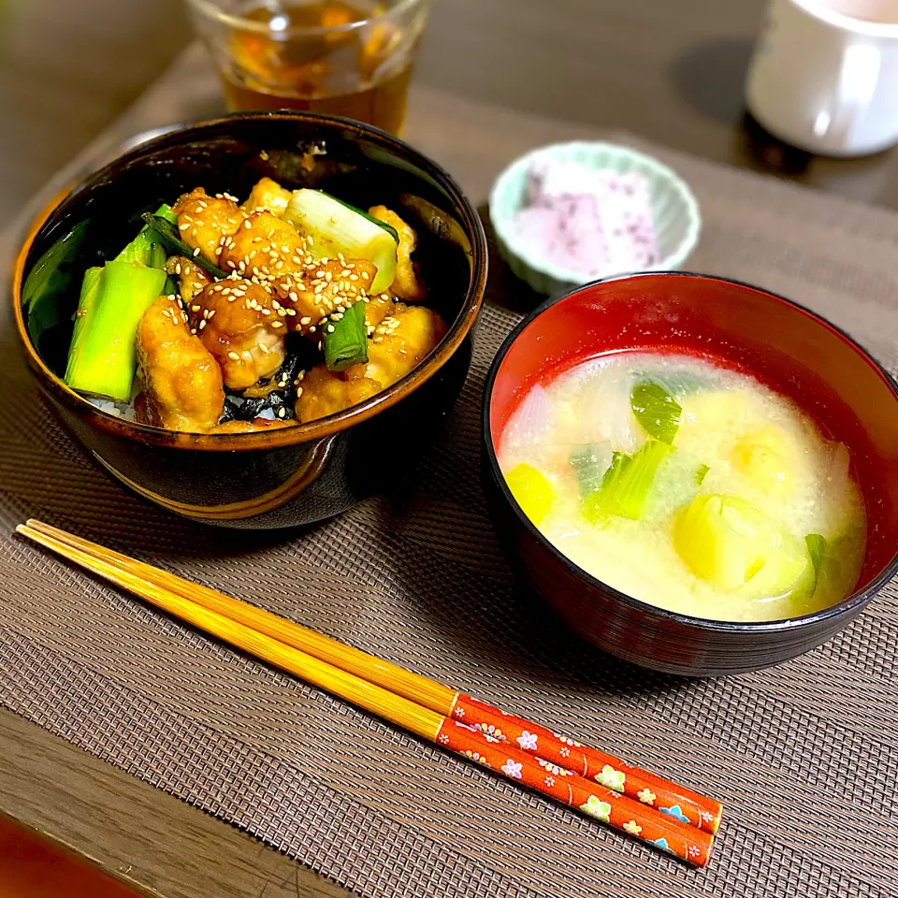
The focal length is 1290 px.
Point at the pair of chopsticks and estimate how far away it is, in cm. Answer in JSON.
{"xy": [420, 705], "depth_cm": 36.5}
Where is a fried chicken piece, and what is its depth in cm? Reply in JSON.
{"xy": [177, 371], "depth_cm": 35.9}
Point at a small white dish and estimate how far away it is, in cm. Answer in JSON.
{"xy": [594, 157], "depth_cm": 52.1}
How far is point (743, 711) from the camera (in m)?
0.372
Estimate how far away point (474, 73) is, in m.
0.629
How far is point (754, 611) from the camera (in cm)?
36.1
